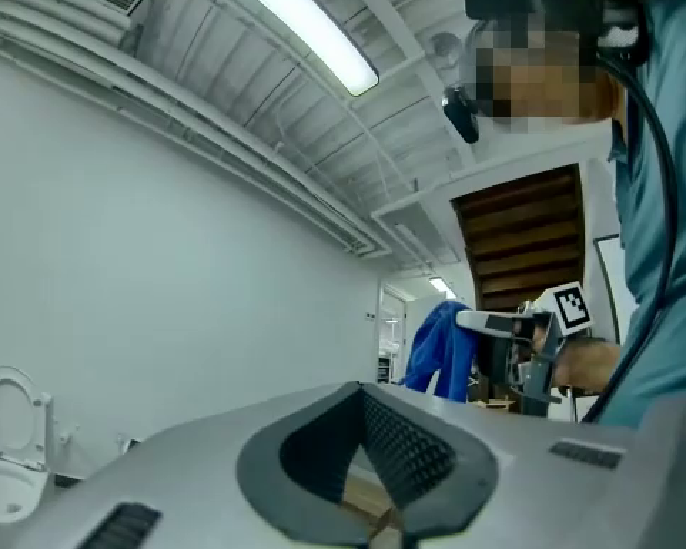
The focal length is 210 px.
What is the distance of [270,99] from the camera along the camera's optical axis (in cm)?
136.1

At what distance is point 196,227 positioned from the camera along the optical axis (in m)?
1.46

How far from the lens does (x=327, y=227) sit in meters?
2.29

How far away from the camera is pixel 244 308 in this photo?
1.65 m

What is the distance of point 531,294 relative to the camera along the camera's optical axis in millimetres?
2081

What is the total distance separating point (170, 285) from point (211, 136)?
109.5 centimetres

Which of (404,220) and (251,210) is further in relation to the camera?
(404,220)

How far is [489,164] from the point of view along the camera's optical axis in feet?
4.63

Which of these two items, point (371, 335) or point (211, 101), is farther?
point (371, 335)

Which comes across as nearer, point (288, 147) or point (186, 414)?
point (186, 414)

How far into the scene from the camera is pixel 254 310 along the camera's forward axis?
1.71 m

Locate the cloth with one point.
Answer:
[441, 350]

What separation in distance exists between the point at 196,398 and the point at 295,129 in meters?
2.21

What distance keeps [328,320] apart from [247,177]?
5.215ft

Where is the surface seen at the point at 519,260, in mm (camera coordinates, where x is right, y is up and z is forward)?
(1994, 172, 2004)

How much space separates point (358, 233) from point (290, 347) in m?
1.40

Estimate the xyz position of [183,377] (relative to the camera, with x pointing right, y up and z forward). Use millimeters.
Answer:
(-1090, -686, 1201)

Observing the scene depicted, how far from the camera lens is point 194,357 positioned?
1290 mm
